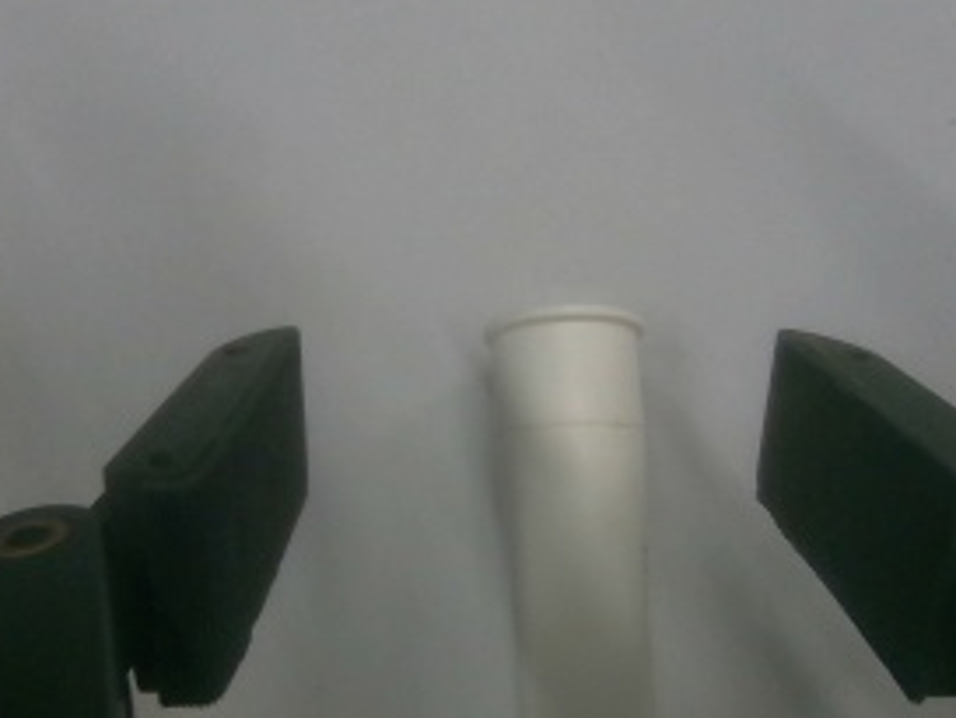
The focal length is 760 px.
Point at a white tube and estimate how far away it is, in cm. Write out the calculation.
Position in the image: (576, 485)
Edge pixels: (506, 531), (646, 524)
Size in the image = √((646 − 506)² + (531 − 524)²) = 140 px
Real size ≈ 2.1 cm
Distance from the camera = focal length × real size / size in the image = 760 × 2.1 / 140 = 11.4 cm
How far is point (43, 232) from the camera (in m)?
0.164
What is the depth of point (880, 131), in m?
0.145
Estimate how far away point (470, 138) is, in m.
0.157
